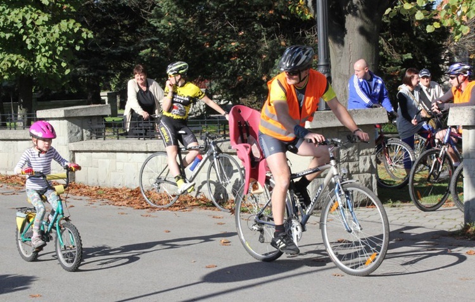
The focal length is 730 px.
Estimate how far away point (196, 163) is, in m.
10.164
